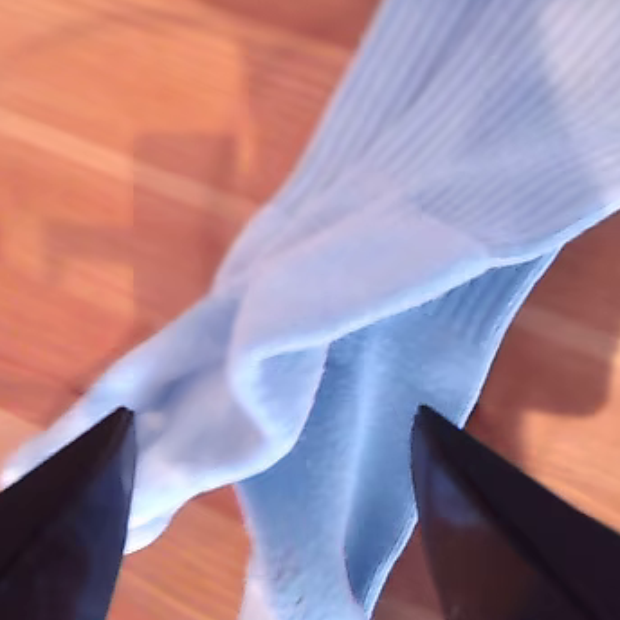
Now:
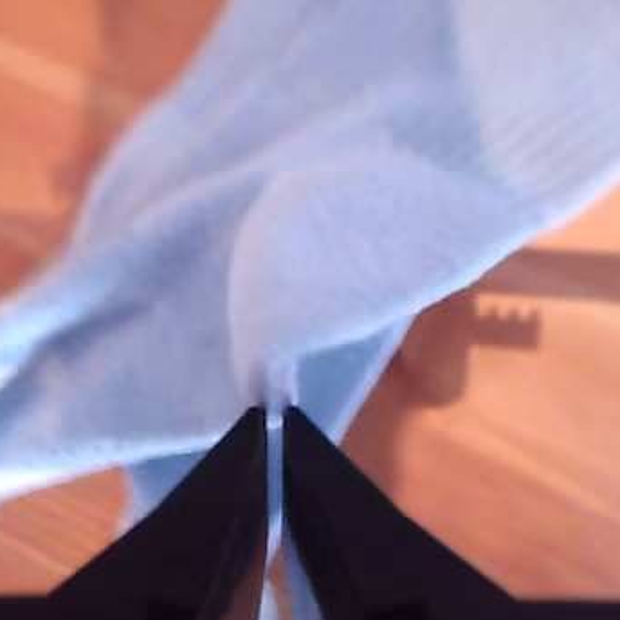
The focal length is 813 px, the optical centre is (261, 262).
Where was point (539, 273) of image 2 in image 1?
[601, 332]
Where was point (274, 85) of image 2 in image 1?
[360, 185]
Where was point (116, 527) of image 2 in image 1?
[242, 573]
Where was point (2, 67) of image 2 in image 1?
[145, 185]
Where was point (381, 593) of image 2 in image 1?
on the gripper
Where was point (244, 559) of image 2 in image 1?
on the gripper
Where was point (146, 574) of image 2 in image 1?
on the gripper
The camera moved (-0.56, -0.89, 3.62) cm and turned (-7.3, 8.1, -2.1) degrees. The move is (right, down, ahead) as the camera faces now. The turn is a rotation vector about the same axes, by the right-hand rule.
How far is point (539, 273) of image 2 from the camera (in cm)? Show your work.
In image 1: (601, 332)
Lens distortion: small
Corrected for the turn = (601, 332) rotated by (7.3, -8.1, 2.1) degrees = (471, 237)
Parallax in x = 471 - 539 = -68 px
Pixels from centre = 471 - 261 = 210 px
Depth = (focal length * move right - pixels from centre * move ahead) / parallax = (813 * (-0.56) - 210 * 3.62) / (-68) = (-455.28 - 760.2) / (-68) = -1215.48 / (-68) = 17.9 cm
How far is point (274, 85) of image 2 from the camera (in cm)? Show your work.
In image 1: (360, 185)
Lens distortion: small
Corrected for the turn = (360, 185) rotated by (7.3, -8.1, 2.1) degrees = (250, 81)
Parallax in x = 250 - 274 = -24 px
Pixels from centre = 250 - 261 = -11 px
Depth = (focal length * move right - pixels from centre * move ahead) / parallax = (813 * (-0.56) - (-11) * 3.62) / (-24) = (-455.28 - (-39.82)) / (-24) = -415.46 / (-24) = 17.3 cm
